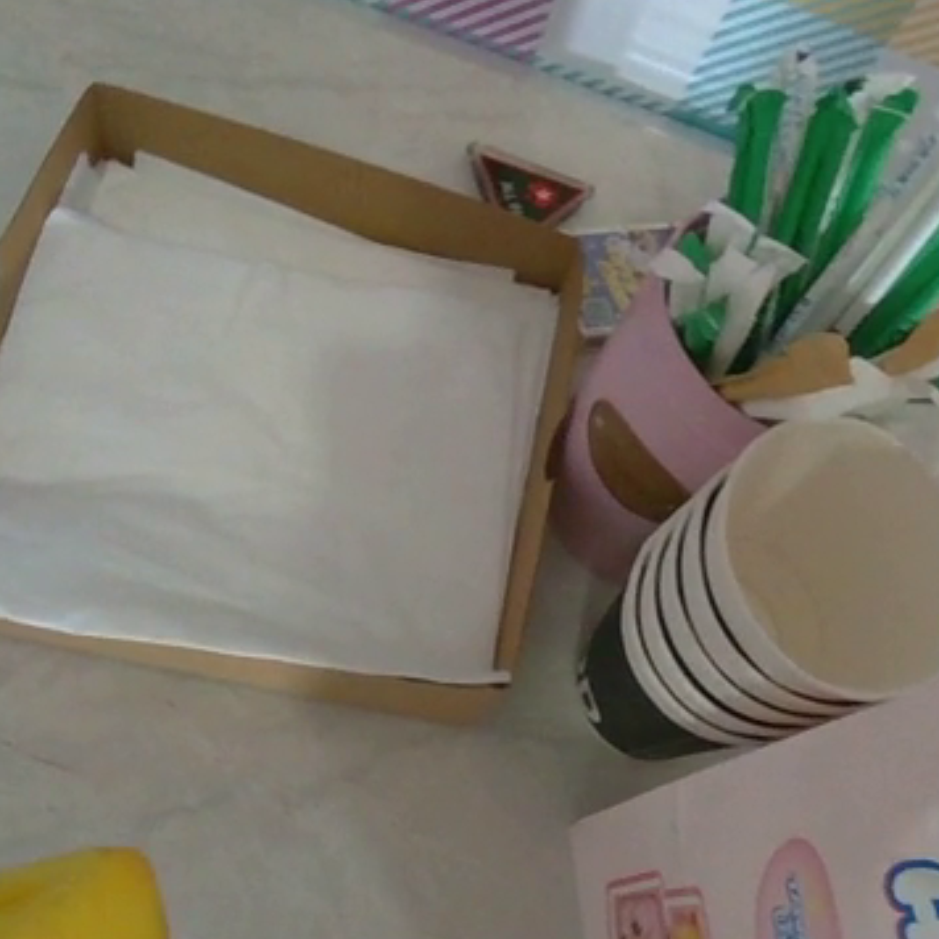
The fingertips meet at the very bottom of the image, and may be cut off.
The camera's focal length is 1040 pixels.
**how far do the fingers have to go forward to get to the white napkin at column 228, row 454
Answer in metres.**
About 0.294 metres

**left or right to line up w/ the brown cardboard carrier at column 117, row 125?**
Left

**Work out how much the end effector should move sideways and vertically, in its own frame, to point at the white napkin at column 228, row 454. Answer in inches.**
Left 5.9 inches, down 3.1 inches

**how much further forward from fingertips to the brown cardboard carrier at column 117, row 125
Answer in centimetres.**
About 39.0 centimetres

